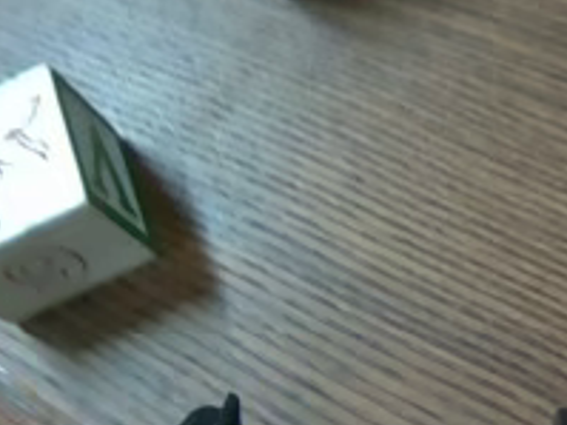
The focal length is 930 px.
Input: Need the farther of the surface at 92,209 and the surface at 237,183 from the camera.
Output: the surface at 237,183
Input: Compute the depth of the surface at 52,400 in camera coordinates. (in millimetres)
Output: 175 mm
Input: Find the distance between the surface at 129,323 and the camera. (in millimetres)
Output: 176 mm
